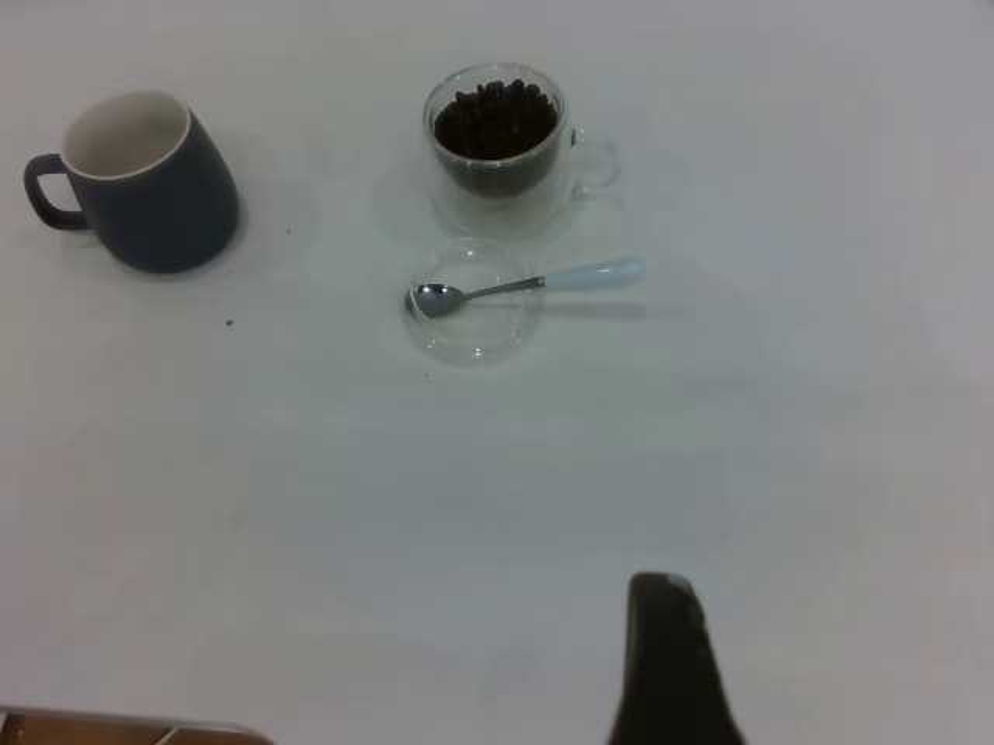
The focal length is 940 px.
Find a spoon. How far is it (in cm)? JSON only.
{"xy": [437, 301], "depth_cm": 58.1}
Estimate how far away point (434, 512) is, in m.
0.512
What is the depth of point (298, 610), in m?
0.490
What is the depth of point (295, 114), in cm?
68.2
